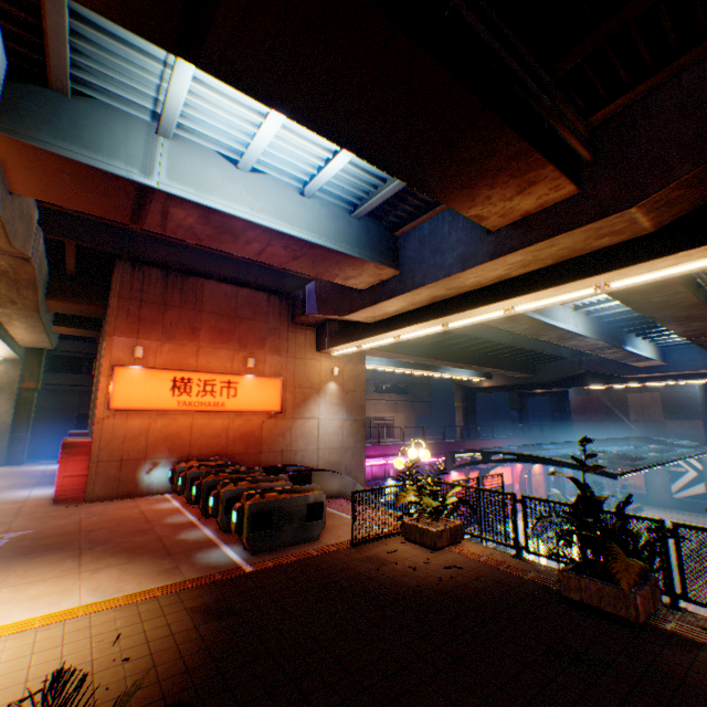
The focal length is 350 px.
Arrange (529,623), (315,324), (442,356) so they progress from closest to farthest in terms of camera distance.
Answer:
(529,623)
(315,324)
(442,356)

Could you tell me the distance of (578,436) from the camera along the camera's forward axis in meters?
44.5

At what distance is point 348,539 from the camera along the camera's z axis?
8383 mm

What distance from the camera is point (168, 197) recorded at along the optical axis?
784cm

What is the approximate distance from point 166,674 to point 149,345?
1211 centimetres

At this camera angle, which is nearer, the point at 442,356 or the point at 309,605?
the point at 309,605

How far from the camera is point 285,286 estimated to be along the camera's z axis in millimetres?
17938

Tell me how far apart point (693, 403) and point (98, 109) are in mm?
50760

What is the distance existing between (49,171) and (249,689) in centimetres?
935

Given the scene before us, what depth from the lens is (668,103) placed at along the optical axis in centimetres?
642

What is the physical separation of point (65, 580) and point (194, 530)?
118 inches

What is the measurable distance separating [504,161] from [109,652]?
9673 millimetres

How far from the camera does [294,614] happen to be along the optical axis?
17.1ft

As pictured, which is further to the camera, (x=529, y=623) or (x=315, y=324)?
(x=315, y=324)

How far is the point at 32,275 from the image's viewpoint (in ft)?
39.1

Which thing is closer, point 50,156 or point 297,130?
point 50,156

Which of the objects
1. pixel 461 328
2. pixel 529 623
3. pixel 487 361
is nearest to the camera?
pixel 529 623

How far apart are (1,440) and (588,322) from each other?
35.1 metres

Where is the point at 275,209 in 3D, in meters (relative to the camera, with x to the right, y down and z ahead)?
(-2.04, -3.77, 9.24)

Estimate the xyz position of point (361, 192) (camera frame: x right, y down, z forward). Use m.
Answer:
(0.24, -4.61, 10.13)

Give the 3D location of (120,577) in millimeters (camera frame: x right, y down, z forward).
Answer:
(-4209, 4049, 6398)

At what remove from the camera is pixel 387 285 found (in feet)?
39.9

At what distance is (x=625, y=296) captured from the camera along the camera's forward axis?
553 inches
